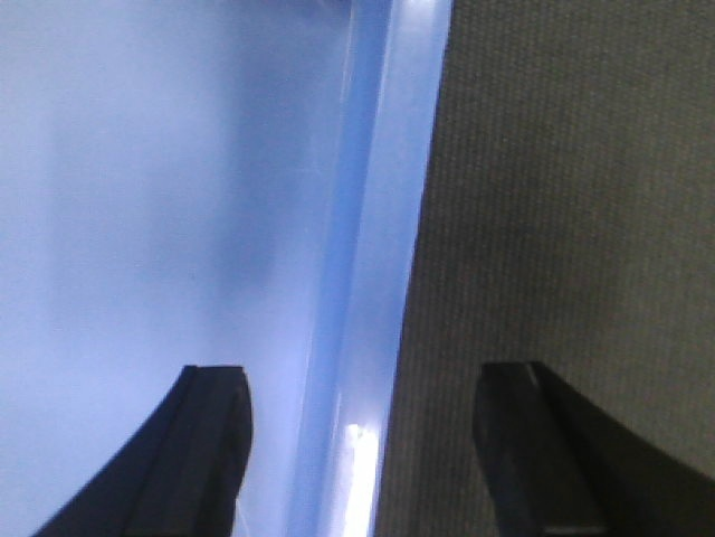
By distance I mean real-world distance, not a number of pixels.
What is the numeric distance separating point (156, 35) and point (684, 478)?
14.7 cm

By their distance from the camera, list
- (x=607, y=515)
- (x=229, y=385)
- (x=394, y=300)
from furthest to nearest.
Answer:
(x=394, y=300) > (x=229, y=385) > (x=607, y=515)

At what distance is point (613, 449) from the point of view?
0.080m

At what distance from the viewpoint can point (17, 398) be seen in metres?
0.174

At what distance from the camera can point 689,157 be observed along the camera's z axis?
0.624 ft

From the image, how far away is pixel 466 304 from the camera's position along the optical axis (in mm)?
204

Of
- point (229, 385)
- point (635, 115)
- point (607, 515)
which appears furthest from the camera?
point (635, 115)

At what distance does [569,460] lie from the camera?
3.29 inches

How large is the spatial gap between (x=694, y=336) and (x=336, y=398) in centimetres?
15.0

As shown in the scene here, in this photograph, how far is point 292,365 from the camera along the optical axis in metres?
0.197

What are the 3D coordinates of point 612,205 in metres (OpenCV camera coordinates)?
(0.086, -0.015, 0.188)

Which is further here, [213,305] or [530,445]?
[213,305]

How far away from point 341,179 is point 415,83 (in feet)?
0.186

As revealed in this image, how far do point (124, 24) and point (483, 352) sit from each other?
0.518ft

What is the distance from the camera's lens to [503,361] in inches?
7.92

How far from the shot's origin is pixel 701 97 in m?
0.180

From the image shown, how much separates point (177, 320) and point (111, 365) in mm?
24

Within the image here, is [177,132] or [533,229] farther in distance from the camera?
[533,229]

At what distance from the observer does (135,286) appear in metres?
0.157

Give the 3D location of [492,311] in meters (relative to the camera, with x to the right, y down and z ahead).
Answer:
(0.050, 0.023, 0.203)

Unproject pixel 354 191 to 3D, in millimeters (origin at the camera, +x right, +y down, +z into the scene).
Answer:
(0, -19, 181)

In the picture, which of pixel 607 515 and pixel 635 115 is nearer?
pixel 607 515
